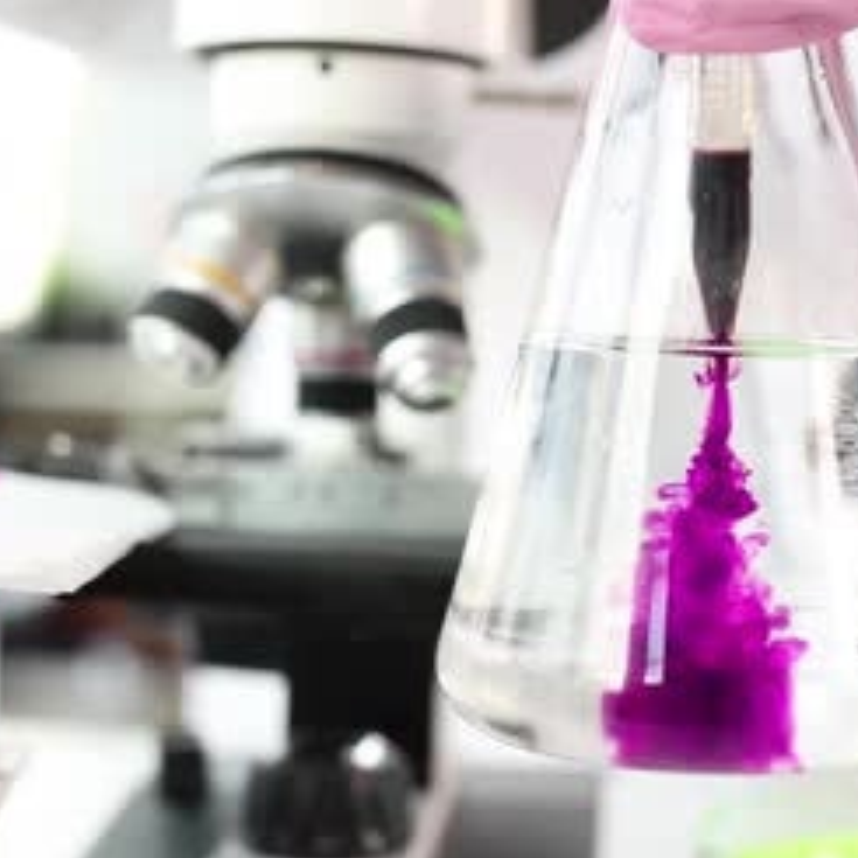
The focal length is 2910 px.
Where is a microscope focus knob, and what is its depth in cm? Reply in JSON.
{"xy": [334, 800], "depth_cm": 63.1}
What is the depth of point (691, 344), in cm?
53.2
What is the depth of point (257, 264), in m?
0.611
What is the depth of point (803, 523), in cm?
51.9
